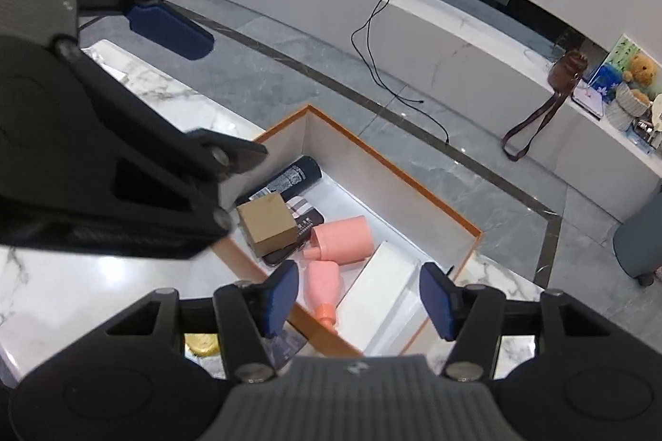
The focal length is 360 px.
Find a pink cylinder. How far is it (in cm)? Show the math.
Pixel: (346, 241)
Opposite edges: (333, 221), (341, 264)
Span in the image = √((341 − 333)² + (264 − 221)²) = 44 px
Actual span ≈ 5.5 cm
Distance from the camera = focal length × actual span ÷ span in the image = 360 × 5.5 ÷ 44 = 45.0 cm
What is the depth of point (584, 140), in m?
1.126
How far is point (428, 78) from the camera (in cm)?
133.3
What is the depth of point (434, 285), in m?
0.111
